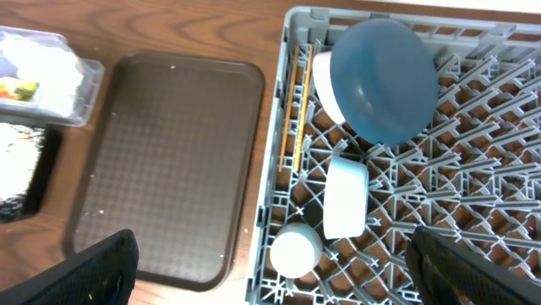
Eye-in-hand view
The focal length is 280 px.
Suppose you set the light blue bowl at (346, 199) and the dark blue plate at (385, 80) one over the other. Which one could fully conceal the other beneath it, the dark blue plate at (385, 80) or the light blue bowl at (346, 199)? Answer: The dark blue plate.
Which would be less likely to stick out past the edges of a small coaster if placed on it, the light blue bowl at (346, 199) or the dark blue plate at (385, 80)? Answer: The light blue bowl.
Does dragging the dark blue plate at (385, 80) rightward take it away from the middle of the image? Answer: Yes.
